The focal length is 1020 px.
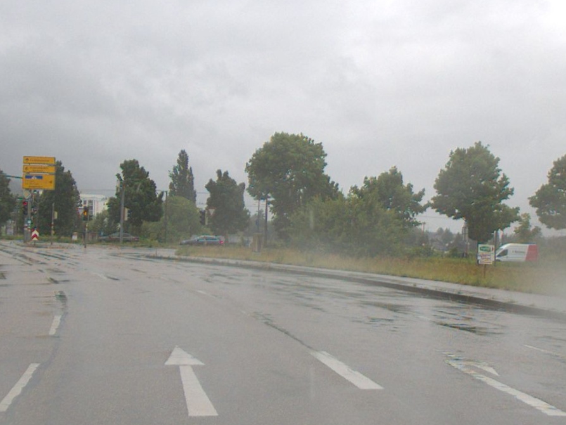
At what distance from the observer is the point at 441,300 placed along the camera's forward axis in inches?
1074

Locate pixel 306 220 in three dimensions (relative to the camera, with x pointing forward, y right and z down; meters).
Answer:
(73.19, 1.69, 0.55)

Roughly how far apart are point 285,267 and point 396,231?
92.2 ft

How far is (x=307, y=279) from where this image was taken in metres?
38.3

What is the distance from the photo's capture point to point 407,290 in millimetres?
29632

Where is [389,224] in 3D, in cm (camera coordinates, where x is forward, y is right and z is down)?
(7461, 776, 80)

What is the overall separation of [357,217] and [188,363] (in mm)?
61606

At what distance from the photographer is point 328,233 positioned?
236 feet

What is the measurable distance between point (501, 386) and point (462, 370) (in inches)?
49.4

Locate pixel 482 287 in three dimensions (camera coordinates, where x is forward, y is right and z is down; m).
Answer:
(29.78, 5.78, 2.07)

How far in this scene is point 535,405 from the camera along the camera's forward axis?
979 centimetres

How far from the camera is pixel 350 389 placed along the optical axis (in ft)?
34.4

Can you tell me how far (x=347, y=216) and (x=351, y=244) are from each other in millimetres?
1906

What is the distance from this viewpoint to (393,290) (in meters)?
30.6

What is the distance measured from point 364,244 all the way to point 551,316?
51982 mm

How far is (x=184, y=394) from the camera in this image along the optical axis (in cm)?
1002

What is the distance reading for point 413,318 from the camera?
2054cm
